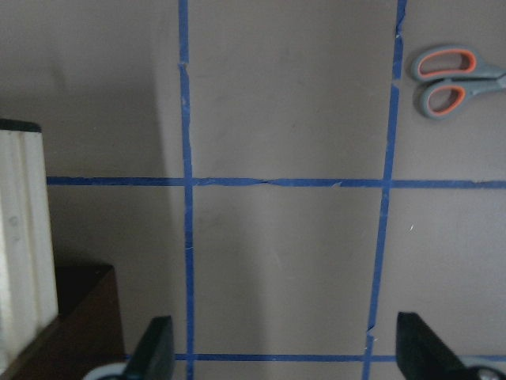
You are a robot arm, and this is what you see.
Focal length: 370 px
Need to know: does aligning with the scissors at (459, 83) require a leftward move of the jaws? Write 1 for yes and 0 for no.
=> 0
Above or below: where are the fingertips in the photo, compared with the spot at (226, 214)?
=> below
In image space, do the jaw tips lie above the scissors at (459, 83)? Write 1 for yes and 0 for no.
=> 0
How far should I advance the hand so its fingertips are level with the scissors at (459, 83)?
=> 265 mm
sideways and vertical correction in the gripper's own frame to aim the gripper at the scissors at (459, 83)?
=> 215 mm right, 147 mm up
